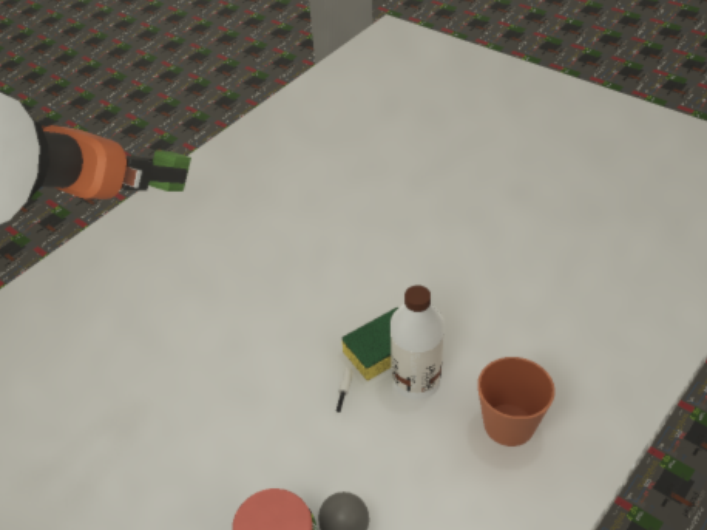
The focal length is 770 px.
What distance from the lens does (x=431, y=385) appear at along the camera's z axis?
0.97 m

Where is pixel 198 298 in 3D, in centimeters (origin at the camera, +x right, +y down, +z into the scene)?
(-22.8, 5.0, 111.9)

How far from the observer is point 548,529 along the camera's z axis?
33.68 inches

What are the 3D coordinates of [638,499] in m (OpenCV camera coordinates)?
(0.679, 0.561, 1.864)

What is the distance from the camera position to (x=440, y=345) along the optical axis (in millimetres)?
925

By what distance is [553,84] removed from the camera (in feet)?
4.73

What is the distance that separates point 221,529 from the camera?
87.0 centimetres

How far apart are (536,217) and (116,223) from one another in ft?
2.19

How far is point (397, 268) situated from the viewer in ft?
3.75

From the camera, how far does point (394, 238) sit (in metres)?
1.19

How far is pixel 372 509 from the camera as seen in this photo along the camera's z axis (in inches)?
34.64

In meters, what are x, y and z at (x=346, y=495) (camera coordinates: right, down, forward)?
(-0.008, 0.252, 0.837)

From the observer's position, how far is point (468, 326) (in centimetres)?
105.9
